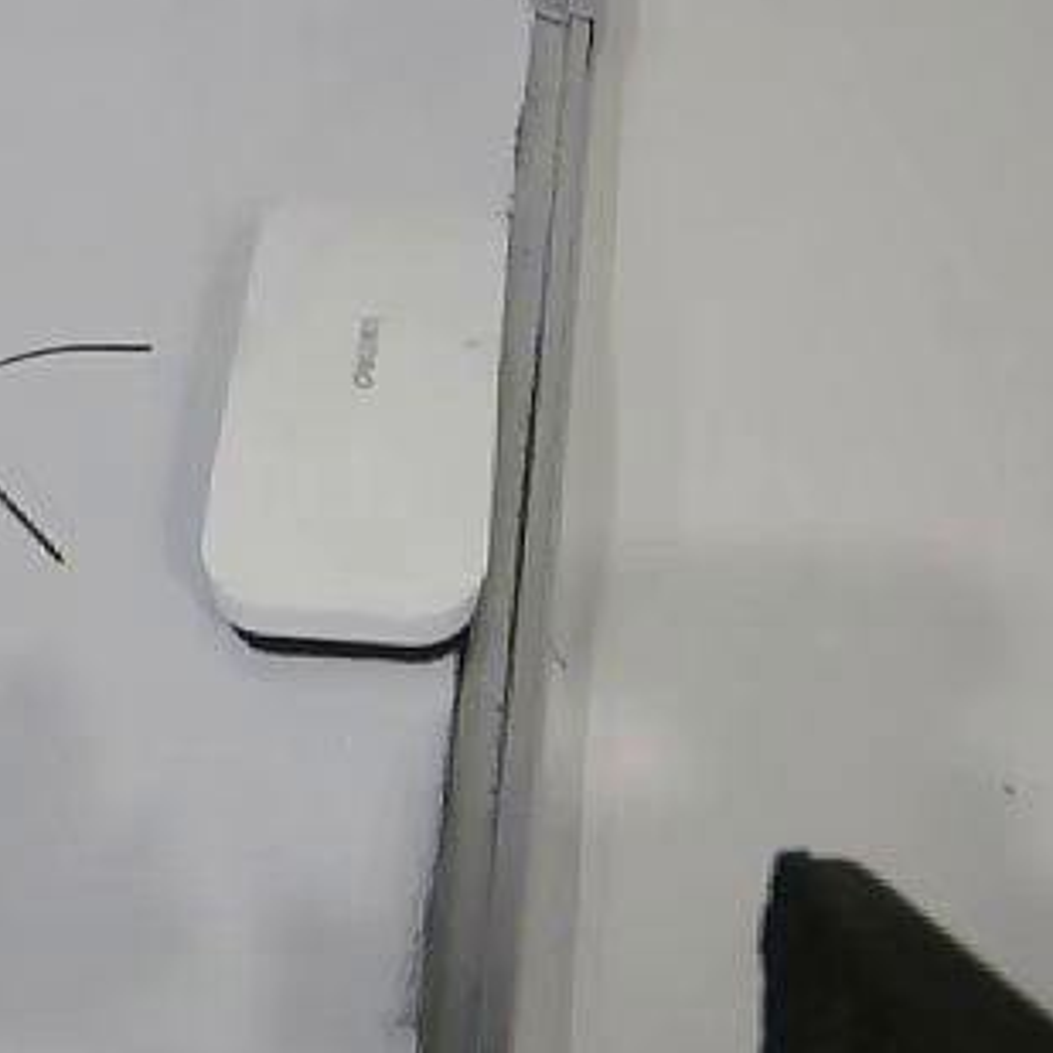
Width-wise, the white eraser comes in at 61 millimeters.
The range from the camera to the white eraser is 367 millimeters.
